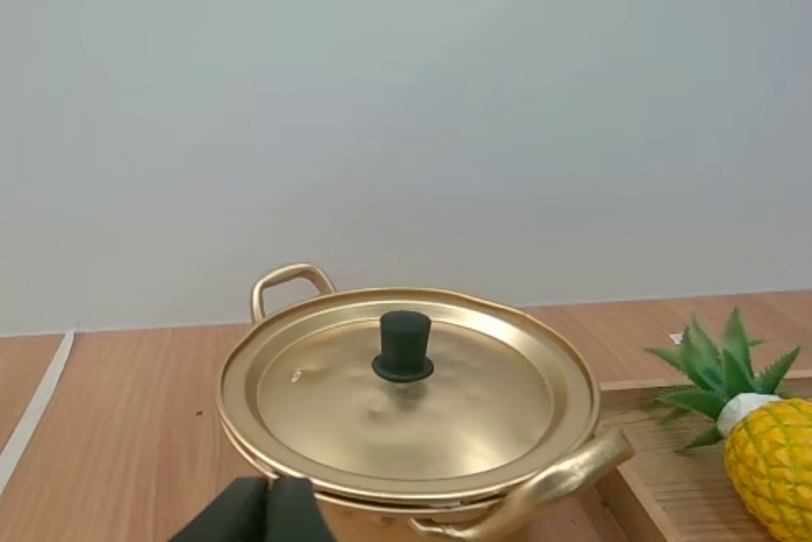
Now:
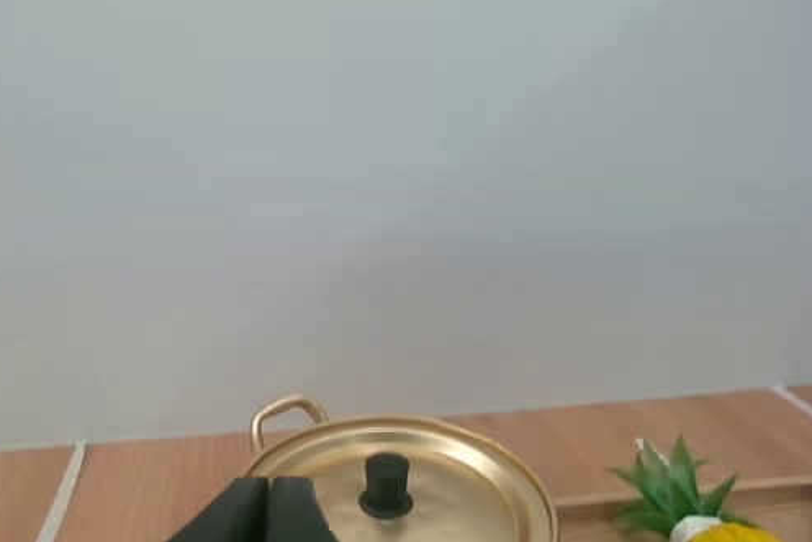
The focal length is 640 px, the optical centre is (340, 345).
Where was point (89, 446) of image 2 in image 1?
[78, 334]
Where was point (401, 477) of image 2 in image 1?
[421, 335]
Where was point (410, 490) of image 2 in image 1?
[429, 355]
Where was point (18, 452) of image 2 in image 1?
[3, 339]
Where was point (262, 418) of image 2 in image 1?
[263, 286]
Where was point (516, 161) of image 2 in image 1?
[555, 10]
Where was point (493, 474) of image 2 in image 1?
[523, 345]
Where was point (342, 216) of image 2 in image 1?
[356, 73]
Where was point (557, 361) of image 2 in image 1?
[587, 251]
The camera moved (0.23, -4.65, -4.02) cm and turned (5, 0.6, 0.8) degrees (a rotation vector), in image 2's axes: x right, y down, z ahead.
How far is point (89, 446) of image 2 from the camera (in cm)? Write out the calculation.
In image 1: (78, 334)
Lens distortion: small
Corrected for the turn = (78, 334) rotated by (-5, -0.6, -0.8) degrees = (70, 394)
Disparity in y = 394 − 446 = -52 px
Pixels from centre = 394 − 345 = 49 px
Depth = (focal length × move down − pixels from centre × move ahead) ÷ disparity = (640 × (-4.65) − 49 × (-4.02)) ÷ (-52) = (-2976 − (-196.98)) ÷ (-52) = -2779.02 ÷ (-52) = 53.4 cm
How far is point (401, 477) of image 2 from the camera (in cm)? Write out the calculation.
In image 1: (421, 335)
Lens distortion: small
Corrected for the turn = (421, 335) rotated by (-5, -0.6, -0.8) degrees = (415, 390)
Disparity in y = 390 − 477 = -87 px
Pixels from centre = 390 − 345 = 45 px
Depth = (focal length × move down − pixels from centre × move ahead) ÷ disparity = (640 × (-4.65) − 45 × (-4.02)) ÷ (-87) = (-2976 − (-180.9)) ÷ (-87) = -2795.1 ÷ (-87) = 32.1 cm
